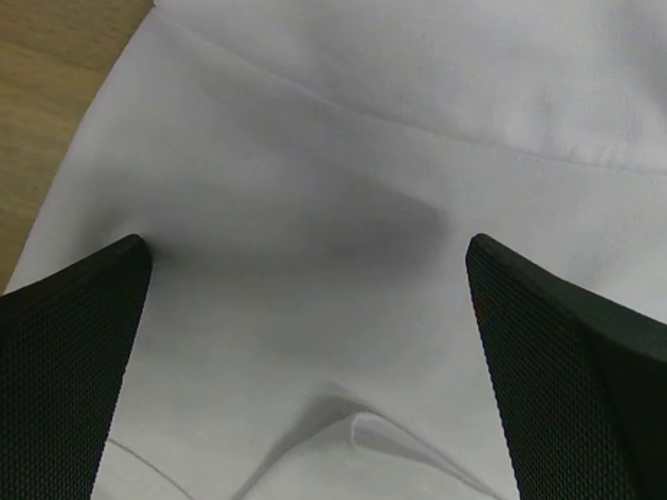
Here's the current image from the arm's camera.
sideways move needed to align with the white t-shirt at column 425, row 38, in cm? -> Something like 3.2 centimeters to the right.
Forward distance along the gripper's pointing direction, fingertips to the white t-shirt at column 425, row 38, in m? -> 0.041 meters ahead.
